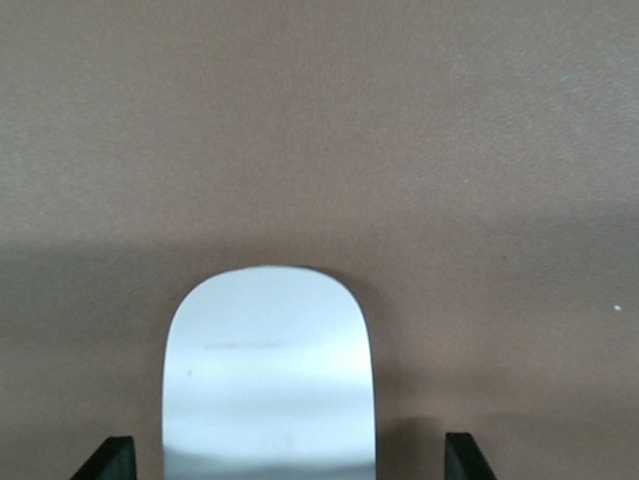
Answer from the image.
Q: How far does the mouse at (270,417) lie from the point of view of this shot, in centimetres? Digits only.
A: 13.8
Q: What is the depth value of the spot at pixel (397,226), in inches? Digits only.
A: 6.0
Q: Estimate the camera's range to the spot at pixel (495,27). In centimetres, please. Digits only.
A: 14.6
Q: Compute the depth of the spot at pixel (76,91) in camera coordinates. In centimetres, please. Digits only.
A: 15.1
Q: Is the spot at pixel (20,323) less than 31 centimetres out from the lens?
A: Yes.
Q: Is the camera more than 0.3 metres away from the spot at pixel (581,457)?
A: No.
